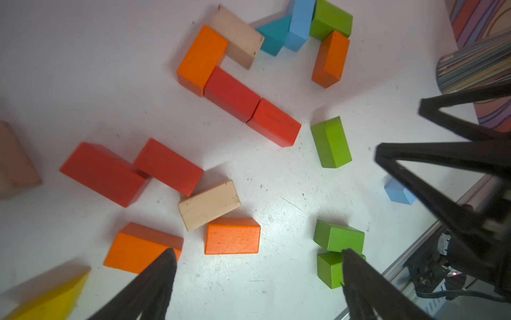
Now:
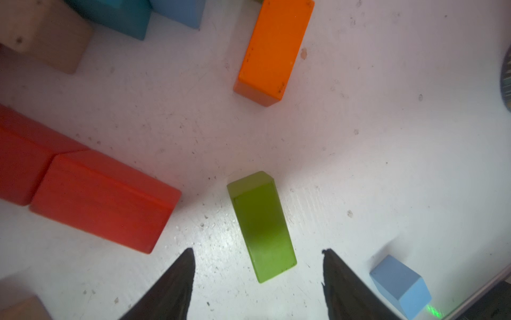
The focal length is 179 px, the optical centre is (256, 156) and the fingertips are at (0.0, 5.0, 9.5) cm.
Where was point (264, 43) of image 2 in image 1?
[332, 56]
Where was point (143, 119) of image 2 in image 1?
[275, 91]
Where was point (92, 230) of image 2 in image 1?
[274, 130]
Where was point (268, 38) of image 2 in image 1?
[333, 54]
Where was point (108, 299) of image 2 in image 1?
[257, 184]
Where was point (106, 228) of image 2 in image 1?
[276, 131]
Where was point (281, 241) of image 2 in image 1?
[344, 146]
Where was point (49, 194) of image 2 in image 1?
[260, 114]
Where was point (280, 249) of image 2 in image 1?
[344, 150]
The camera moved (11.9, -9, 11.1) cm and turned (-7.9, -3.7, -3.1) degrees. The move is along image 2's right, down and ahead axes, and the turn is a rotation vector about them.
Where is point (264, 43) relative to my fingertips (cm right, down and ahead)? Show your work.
Match in image 1: (332, 56)
Lens distortion: small
Corrected for the turn = (332, 56) rotated by (7.9, 3.7, 3.1) degrees = (361, 22)
Disparity in x = 361 - 264 = 97 px
Pixels from centre = 361 - 256 = 105 px
Depth = (focal length · move right - pixels from centre · move ahead) / disparity = (179 · 11.9 - 105 · 11.1) / 97 = (2130.1 - 1165.5) / 97 = 964.6 / 97 = 9.9 cm
Right of the camera ≈ 0.4 cm
Down from the camera ≈ -5.9 cm
Offset = (right, down, depth) - fingertips = (0.4, -5.9, 9.9) - (0.0, 5.0, 9.5) = (0.4, -10.9, 0.4) cm
Between the fingers? no
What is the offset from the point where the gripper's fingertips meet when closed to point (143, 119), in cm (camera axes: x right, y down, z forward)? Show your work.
Match in image 1: (275, 91)
Lens distortion: small
Corrected for the turn = (275, 91) rotated by (7.9, 3.7, 3.1) degrees = (293, 62)
Disparity in x = 293 - 143 = 150 px
Pixels from centre = 293 - 256 = 37 px
Depth = (focal length · move right - pixels from centre · move ahead) / disparity = (179 · 11.9 - 37 · 11.1) / 150 = (2130.1 - 410.7) / 150 = 1719.4 / 150 = 11.5 cm
Right of the camera ≈ -7.3 cm
Down from the camera ≈ -2.2 cm
Offset = (right, down, depth) - fingertips = (-7.3, -2.2, 11.5) - (0.0, 5.0, 9.5) = (-7.3, -7.2, 2.0) cm
Between the fingers? no
